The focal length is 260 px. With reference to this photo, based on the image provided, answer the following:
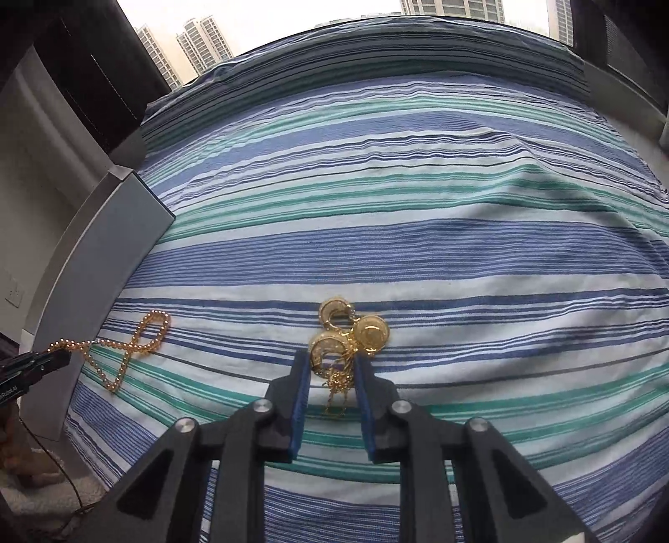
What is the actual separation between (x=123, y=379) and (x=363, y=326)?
26.9 centimetres

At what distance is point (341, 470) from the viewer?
12.4 centimetres

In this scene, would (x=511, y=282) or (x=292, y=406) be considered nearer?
(x=292, y=406)

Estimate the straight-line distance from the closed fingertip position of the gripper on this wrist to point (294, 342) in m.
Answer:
0.051

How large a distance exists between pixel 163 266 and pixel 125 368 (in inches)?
5.20

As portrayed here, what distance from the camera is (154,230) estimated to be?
0.288 meters

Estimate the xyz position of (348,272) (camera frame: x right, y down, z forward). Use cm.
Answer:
(1.2, -1.1, 18.7)

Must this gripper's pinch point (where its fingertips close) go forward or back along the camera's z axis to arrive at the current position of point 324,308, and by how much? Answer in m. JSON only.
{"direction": "forward", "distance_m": 0.040}

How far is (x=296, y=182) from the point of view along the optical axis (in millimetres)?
260

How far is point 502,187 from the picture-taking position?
6.97 inches

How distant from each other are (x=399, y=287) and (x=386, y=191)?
0.099m

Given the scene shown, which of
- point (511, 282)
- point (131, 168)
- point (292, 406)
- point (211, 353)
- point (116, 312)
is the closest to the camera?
point (292, 406)

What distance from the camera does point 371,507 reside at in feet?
0.351

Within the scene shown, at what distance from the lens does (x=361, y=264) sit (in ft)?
0.615

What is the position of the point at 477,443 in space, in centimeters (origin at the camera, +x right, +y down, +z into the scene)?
(4.1, 4.4, 5.4)

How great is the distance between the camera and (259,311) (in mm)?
192

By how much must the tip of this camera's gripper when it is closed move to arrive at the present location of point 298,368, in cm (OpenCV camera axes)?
(-1.5, -0.2, -2.5)

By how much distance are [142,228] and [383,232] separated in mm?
307

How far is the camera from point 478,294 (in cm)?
15.1

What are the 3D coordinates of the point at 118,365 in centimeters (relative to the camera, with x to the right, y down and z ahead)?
(-25.2, 9.2, 21.5)

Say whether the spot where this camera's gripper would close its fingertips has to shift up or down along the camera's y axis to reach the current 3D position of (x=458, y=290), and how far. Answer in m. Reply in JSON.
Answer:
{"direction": "up", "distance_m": 0.035}

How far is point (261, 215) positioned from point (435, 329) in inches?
7.67

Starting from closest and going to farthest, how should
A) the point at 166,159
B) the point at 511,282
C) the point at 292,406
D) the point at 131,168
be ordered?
1. the point at 292,406
2. the point at 511,282
3. the point at 166,159
4. the point at 131,168

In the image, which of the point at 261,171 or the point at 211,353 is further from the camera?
the point at 261,171

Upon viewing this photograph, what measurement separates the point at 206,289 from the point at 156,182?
0.415m

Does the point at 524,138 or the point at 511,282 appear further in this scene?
the point at 524,138

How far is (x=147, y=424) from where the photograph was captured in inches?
6.67
